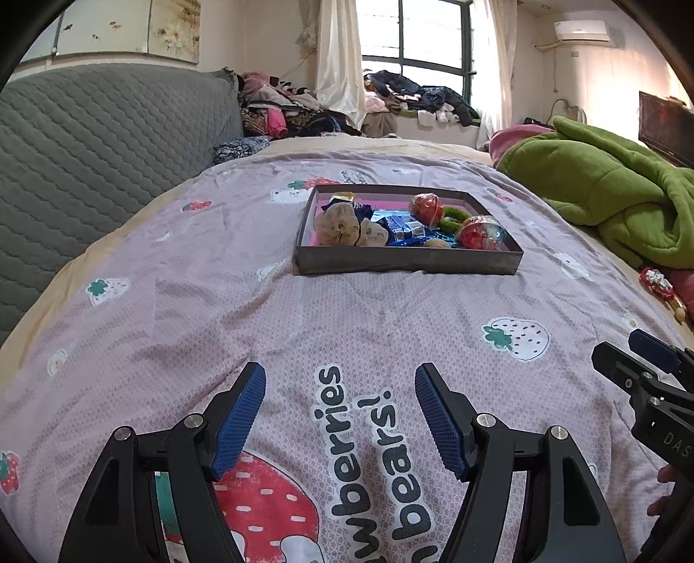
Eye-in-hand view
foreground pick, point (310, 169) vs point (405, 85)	Point (310, 169)
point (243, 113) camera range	1.40 meters
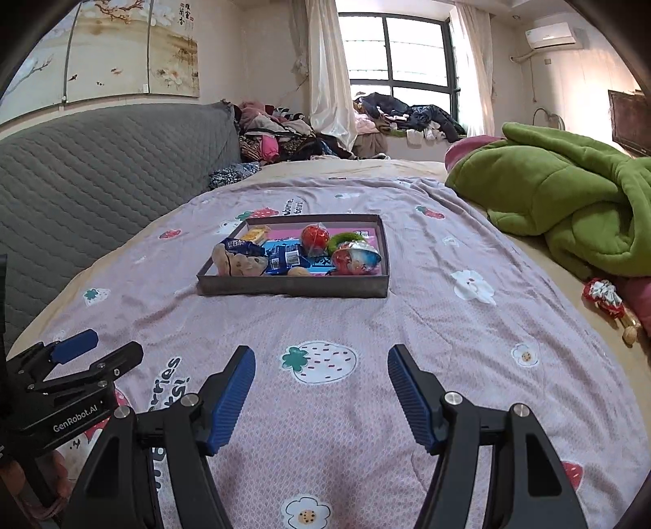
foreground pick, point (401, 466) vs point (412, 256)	Point (401, 466)
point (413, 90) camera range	2.43 meters
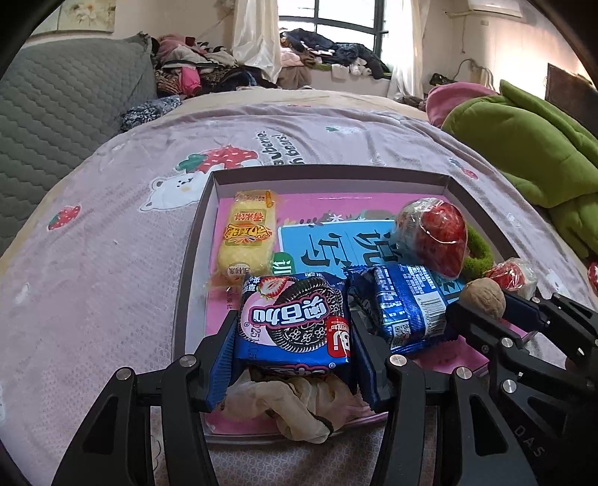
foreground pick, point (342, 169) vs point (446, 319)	Point (446, 319)
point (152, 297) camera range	0.15 meters
